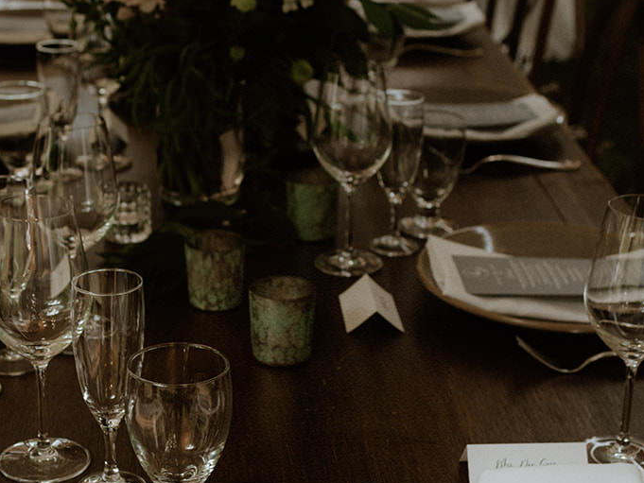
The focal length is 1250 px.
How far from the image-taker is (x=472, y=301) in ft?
4.45

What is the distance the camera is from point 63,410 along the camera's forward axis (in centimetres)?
119

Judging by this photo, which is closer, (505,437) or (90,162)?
(505,437)

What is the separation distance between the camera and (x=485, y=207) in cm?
176

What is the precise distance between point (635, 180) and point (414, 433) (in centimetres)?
119

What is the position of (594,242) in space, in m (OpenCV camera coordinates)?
(0.34, 0.00, 1.58)

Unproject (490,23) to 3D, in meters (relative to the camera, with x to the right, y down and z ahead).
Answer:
(0.49, -0.64, 3.77)

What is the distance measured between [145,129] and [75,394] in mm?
488

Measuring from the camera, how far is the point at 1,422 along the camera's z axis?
116 cm

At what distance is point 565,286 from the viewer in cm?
140

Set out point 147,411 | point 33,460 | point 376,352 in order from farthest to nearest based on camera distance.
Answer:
point 376,352 → point 33,460 → point 147,411

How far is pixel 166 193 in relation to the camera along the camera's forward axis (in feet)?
5.51

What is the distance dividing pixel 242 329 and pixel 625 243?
0.42 m

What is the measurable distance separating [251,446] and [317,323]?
0.27 meters

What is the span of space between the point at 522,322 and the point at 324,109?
0.37 m

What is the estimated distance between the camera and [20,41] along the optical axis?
235cm

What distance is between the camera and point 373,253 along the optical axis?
1.56 meters

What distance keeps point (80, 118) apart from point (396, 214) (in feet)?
1.50

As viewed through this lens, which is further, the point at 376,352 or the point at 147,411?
the point at 376,352

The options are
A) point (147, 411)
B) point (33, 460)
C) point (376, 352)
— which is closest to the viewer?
point (147, 411)

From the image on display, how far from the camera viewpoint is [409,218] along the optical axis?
1.69 meters

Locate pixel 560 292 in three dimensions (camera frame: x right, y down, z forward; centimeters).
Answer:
(26, 6, 138)
